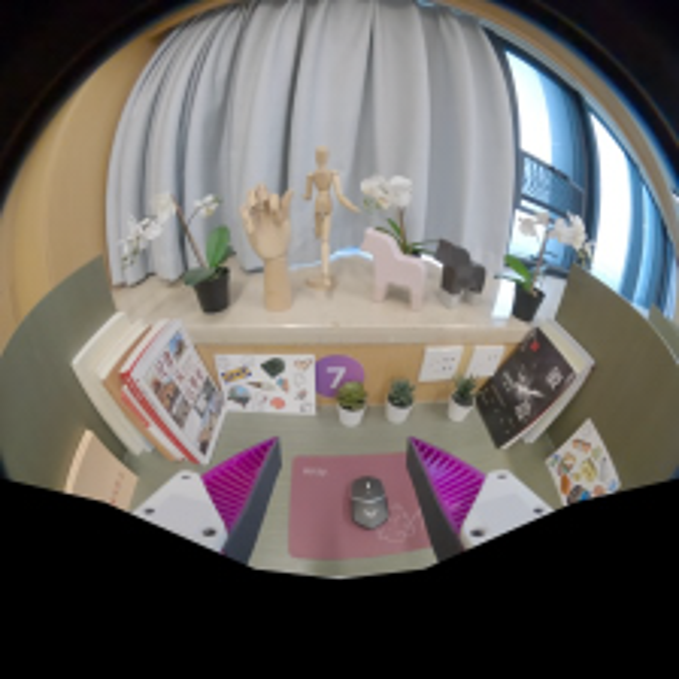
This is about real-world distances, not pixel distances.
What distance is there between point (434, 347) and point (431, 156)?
0.597 m

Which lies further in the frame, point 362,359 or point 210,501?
point 362,359

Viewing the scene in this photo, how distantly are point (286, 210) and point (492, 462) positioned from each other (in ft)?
2.128

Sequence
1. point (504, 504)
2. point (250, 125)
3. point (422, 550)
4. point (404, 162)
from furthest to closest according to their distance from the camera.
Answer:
point (404, 162)
point (250, 125)
point (422, 550)
point (504, 504)

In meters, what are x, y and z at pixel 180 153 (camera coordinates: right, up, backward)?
(-0.445, 0.517, -0.489)

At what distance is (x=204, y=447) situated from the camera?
1.473ft

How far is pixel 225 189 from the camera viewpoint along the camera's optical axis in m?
0.704

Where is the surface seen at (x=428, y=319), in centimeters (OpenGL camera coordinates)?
(18.1, 3.8, -51.9)

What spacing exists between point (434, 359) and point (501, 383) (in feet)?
0.650

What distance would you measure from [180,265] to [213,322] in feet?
1.034

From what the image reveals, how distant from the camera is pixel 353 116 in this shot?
0.566m

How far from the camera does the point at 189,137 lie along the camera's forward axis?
1.550 feet

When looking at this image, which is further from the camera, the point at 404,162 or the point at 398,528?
the point at 404,162

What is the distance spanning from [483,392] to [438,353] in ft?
0.649

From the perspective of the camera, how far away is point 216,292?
1.614ft

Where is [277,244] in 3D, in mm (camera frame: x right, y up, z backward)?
(-115, 173, -456)

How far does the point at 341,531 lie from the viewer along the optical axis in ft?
1.163

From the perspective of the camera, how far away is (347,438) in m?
0.528

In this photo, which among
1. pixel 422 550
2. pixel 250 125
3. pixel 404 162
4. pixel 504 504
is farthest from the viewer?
pixel 404 162

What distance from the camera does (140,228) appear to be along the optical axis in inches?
14.31

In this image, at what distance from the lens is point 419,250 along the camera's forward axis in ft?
2.102

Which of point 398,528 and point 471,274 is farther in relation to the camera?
point 471,274

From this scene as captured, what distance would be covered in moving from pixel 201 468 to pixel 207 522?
18.96 inches
